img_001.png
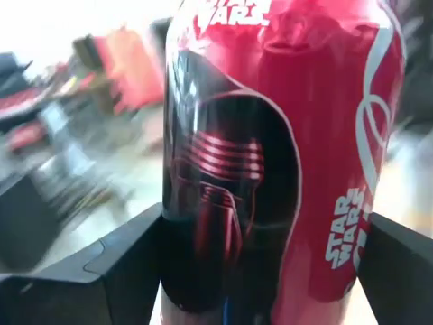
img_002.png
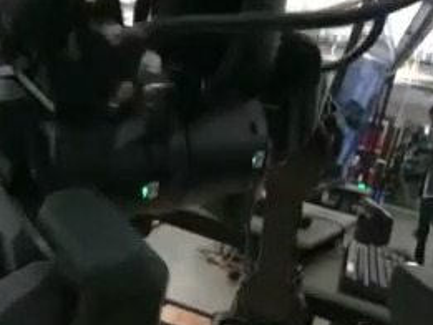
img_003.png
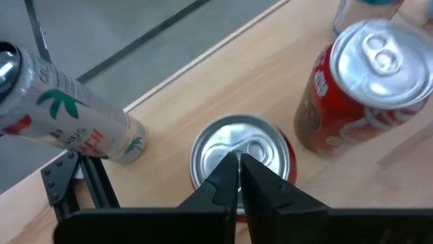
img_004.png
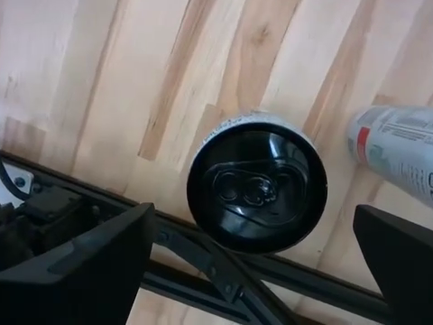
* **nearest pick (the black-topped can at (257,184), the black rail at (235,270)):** the black-topped can
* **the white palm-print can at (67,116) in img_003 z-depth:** 15.9 centimeters
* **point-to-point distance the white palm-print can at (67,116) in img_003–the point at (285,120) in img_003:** 20.4 centimeters
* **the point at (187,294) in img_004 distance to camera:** 28.1 centimeters
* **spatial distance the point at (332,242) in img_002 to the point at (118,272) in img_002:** 140.8 centimeters
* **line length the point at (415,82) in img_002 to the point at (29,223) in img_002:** 468.4 centimeters
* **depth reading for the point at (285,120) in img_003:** 24.6 centimeters
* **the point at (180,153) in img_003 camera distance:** 25.7 centimeters
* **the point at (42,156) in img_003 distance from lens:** 137.4 centimeters
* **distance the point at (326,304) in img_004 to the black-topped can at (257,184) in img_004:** 24.0 centimeters
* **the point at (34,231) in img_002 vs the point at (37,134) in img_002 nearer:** the point at (34,231) in img_002
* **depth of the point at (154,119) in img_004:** 26.6 centimeters
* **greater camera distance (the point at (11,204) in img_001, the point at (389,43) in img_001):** the point at (11,204) in img_001
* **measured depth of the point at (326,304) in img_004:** 28.7 centimeters
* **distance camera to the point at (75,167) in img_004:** 28.3 centimeters
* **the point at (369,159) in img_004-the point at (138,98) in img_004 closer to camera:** the point at (369,159) in img_004
